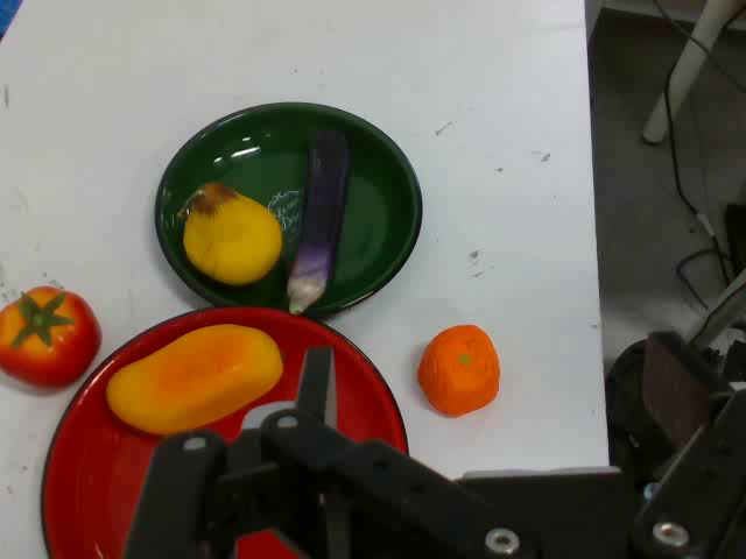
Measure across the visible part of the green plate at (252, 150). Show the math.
Actual size ≈ 22.3 cm
Edges: (158, 192), (419, 221)
Apparent size = √((419 − 158)² + (221 − 192)²) = 263 px
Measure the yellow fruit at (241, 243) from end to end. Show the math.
Actual size ≈ 7.5 cm
Edges: (188, 216), (275, 261)
Apparent size = √((275 − 188)² + (261 − 216)²) = 98 px
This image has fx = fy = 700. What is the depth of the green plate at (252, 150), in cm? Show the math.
Depth = focal length × actual size ÷ apparent size = 700 × 22.3 ÷ 263 = 59.4 cm
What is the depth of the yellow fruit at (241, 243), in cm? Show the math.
Depth = focal length × actual size ÷ apparent size = 700 × 7.5 ÷ 98 = 53.6 cm
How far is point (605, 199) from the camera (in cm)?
140.2
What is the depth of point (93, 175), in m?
0.633
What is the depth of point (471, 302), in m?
0.585
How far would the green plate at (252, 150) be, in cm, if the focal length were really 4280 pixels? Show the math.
Depth = focal length × actual size ÷ apparent size = 4280 × 22.3 ÷ 263 = 362.9 cm
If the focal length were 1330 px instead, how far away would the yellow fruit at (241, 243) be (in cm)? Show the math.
Depth = focal length × actual size ÷ apparent size = 1330 × 7.5 ÷ 98 = 101.8 cm
